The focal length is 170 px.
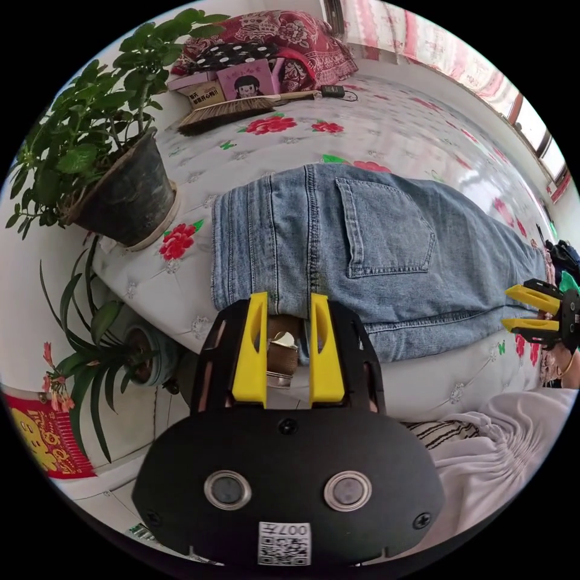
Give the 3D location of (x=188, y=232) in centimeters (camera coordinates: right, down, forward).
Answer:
(-23.6, -13.9, 32.8)

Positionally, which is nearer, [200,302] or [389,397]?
[389,397]

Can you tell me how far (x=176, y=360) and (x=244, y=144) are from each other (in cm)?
105.8

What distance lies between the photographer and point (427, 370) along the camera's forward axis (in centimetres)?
21.3

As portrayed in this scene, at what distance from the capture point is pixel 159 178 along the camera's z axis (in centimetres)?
25.1

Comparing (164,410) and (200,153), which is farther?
(164,410)

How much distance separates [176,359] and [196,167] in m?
0.934

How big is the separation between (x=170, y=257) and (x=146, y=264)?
85 millimetres

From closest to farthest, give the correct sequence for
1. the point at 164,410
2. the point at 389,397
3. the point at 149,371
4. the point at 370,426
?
the point at 370,426
the point at 389,397
the point at 149,371
the point at 164,410

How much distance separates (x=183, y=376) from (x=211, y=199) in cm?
94.1

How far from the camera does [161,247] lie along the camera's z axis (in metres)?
0.324

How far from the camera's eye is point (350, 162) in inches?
13.36

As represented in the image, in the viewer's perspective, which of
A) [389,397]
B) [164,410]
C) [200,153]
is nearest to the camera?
[389,397]

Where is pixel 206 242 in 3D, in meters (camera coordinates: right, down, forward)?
(-0.174, -0.104, 0.313)

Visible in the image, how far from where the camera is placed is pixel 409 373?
21.9 centimetres

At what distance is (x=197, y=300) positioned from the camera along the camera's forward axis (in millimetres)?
279

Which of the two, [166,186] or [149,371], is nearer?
[166,186]

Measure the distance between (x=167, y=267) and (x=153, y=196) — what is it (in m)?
0.163

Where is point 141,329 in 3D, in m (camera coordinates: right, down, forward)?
(-0.788, 0.186, 0.669)

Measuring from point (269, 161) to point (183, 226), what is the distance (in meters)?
0.272

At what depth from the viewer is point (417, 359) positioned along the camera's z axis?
222mm

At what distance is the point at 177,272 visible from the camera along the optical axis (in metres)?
0.298

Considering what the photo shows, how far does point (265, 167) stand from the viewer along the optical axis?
1.162 ft
